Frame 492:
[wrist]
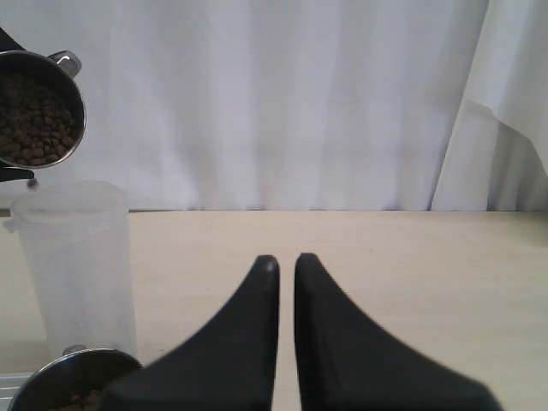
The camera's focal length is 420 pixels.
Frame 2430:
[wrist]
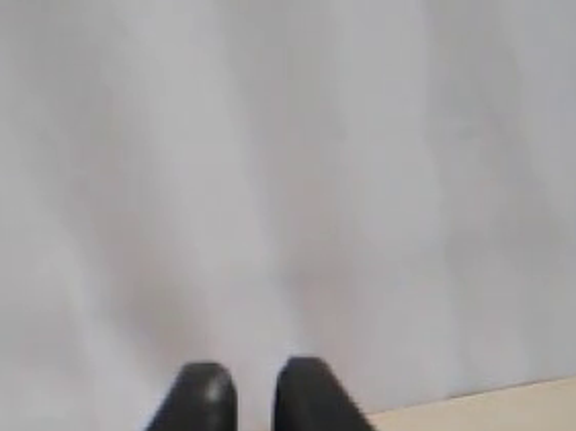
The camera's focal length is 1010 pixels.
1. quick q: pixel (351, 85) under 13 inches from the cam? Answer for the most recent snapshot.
No
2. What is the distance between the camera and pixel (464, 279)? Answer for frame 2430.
29.6 inches
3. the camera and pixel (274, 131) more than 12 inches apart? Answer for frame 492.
Yes
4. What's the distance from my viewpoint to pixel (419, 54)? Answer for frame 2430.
27.6 inches
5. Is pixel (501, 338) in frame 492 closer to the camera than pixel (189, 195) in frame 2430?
Yes
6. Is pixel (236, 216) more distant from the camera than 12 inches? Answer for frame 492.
Yes
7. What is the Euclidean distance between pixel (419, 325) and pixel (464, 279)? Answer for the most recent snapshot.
1.8 inches
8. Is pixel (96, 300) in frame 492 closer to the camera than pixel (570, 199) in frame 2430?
Yes
